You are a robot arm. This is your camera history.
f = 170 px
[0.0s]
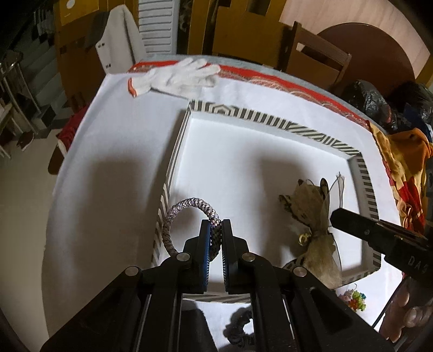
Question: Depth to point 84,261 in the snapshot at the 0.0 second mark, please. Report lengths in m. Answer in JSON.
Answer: {"answer_m": 0.130}

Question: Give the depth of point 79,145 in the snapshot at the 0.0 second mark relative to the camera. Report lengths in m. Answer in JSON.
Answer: {"answer_m": 0.193}

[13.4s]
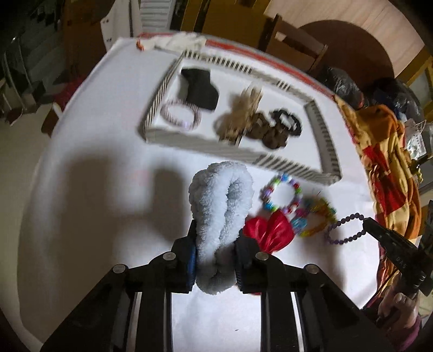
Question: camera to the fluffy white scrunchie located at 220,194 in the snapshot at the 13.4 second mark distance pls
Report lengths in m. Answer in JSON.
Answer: {"answer_m": 0.092}

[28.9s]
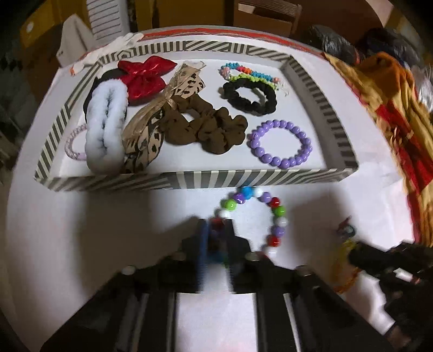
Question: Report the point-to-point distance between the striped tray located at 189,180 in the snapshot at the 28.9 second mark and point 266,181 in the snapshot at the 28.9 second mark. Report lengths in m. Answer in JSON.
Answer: {"answer_m": 0.061}

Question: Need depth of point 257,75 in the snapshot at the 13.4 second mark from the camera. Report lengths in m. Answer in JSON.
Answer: {"answer_m": 0.304}

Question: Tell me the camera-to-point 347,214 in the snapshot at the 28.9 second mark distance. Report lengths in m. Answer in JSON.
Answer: {"answer_m": 0.145}

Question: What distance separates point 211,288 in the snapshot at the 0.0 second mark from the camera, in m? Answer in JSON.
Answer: {"answer_m": 0.145}

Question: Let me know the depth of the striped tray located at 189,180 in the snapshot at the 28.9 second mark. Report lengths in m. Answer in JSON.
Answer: {"answer_m": 0.116}

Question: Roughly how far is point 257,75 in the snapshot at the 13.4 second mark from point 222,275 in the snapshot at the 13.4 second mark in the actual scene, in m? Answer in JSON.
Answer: {"answer_m": 0.370}

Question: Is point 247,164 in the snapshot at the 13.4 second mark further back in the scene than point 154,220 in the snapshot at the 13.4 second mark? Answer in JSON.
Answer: {"answer": true}

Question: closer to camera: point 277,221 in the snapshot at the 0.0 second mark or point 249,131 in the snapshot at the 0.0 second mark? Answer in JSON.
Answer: {"answer": "point 277,221 in the snapshot at the 0.0 second mark"}

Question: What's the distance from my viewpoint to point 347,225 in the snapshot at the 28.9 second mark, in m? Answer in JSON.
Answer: {"answer_m": 0.127}

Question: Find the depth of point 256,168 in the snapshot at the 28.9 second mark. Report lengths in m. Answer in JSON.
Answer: {"answer_m": 0.152}

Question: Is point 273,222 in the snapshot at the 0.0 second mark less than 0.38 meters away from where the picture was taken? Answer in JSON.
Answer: {"answer": true}

